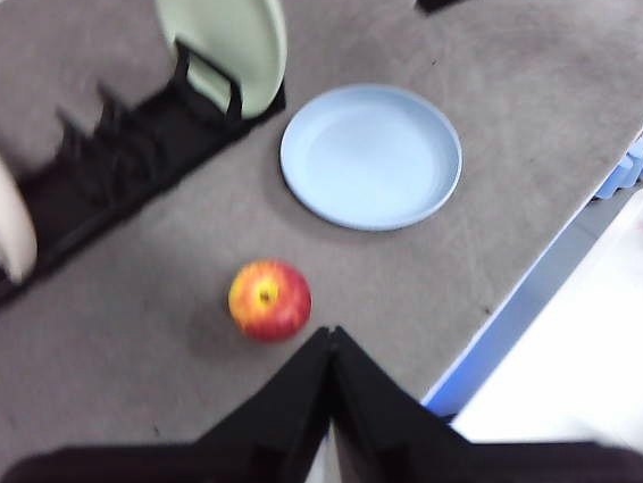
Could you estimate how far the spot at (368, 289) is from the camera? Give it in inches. 20.3 inches
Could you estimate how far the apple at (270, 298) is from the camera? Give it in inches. 18.0 inches
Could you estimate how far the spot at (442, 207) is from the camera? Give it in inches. 22.1 inches
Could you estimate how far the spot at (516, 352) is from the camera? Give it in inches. 19.1 inches
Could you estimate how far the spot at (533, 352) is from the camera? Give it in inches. 19.0 inches
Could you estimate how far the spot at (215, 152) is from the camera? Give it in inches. 23.2 inches
